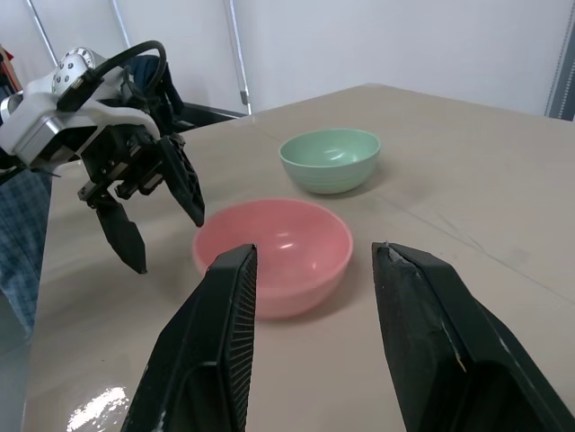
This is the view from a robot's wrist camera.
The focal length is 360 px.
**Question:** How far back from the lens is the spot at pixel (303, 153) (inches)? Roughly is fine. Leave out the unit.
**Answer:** 19

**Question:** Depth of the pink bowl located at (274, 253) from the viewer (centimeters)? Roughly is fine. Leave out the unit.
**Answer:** 34

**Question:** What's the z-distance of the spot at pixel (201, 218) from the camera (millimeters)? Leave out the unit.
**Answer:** 281

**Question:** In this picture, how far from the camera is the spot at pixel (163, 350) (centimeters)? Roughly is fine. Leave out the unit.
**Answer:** 6

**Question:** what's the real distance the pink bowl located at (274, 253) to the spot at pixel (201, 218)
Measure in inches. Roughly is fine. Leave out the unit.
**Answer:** 3

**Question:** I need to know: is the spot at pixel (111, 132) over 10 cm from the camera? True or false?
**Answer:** True.

